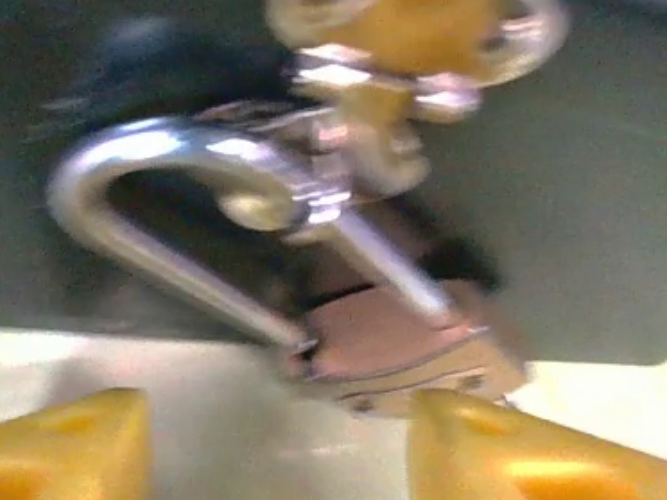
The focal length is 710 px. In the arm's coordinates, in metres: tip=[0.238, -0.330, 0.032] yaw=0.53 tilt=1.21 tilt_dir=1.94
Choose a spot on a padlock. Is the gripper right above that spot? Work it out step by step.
Padlock: pixel (395, 341)
Going straight down, the gripper lands at: (227, 421)
Offset right in the picture ≈ 0.014 m
Offset up in the picture ≈ 0.004 m
Picture right, in the arm's axes = (cos(yaw), sin(yaw)) = (cos(0.53), sin(0.53)) = (0.863, 0.506)
Picture up, in the arm's axes = (-sin(yaw), cos(yaw)) = (-0.506, 0.863)
Move = offset right · picture right + offset up · picture up = 0.014 · (0.863, 0.506) + 0.004 · (-0.506, 0.863) = (0.010, 0.011) m
Target = tip + move = (0.238, -0.330) + (0.010, 0.011) = (0.248, -0.319) m
Length of the move = √(0.010² + 0.011²) = 0.015 m
Lined up (within 0.02 m)? 0.015 < 0.02, so yes
